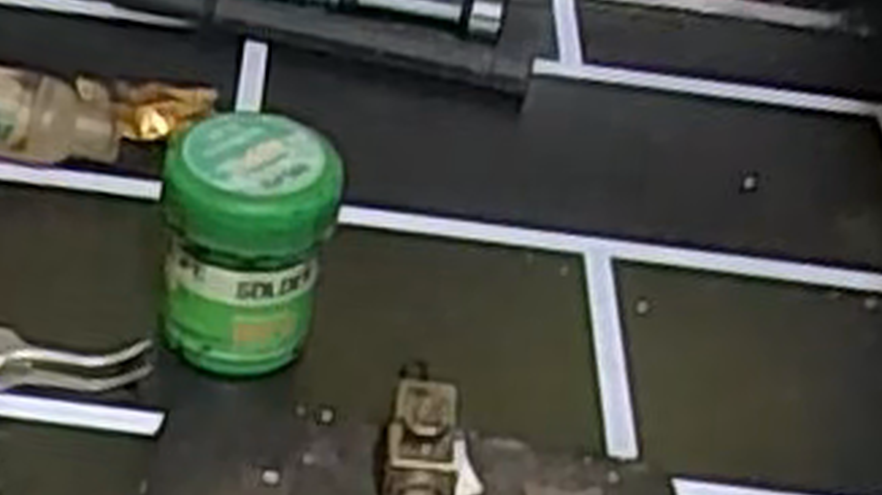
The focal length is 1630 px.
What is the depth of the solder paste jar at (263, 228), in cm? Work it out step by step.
Opposite edges: (251, 111), (251, 380)
True size ≈ 4.8 cm
Size in the image = 380 − 111 = 269 px
Distance from the camera = focal length × true size ÷ size in the image = 1630 × 4.8 ÷ 269 = 29.1 cm
